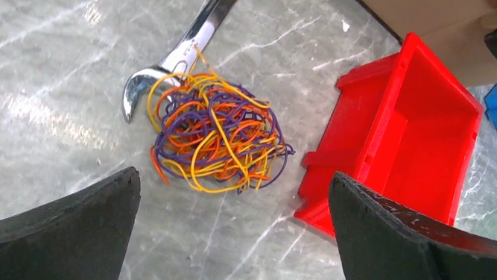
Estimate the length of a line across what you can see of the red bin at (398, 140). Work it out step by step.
True span ≈ 13.1 cm
Opposite edges: (329, 123), (468, 160)
Span in the image = √((468 − 329)² + (160 − 123)²) = 144 px
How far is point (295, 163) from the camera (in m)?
0.303
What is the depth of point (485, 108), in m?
0.455
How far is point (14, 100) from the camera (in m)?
0.208
